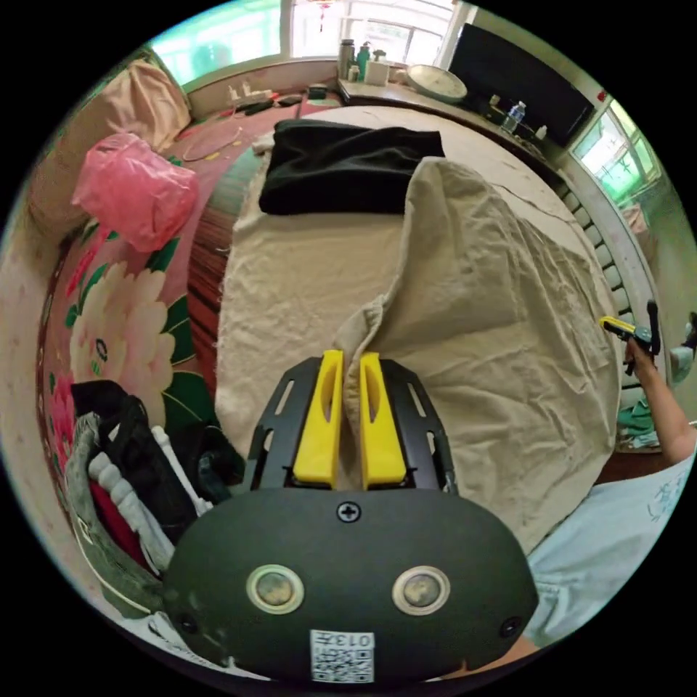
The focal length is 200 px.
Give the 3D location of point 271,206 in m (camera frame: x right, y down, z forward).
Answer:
(-0.126, -0.231, 0.259)

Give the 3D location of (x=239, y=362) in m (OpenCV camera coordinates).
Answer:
(-0.142, 0.011, 0.235)

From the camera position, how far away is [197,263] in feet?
0.847

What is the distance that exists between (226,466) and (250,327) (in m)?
0.226

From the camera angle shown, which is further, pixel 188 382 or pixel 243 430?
pixel 188 382

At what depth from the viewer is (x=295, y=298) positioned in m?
0.258

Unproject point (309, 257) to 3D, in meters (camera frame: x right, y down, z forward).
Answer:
(-0.061, -0.137, 0.271)

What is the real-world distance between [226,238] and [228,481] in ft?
1.279

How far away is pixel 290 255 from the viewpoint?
26.9cm

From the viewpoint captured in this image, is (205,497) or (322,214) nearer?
(205,497)

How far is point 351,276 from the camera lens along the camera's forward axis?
10.65 inches

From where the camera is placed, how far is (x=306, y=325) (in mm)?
252

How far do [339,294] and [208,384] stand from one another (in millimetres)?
213

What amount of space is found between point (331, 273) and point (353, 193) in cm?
14.6

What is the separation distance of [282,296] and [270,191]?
178mm

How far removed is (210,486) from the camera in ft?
0.699

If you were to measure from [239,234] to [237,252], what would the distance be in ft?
0.119

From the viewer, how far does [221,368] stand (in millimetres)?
231

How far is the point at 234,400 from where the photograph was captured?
0.224m

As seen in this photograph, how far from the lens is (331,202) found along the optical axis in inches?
10.78
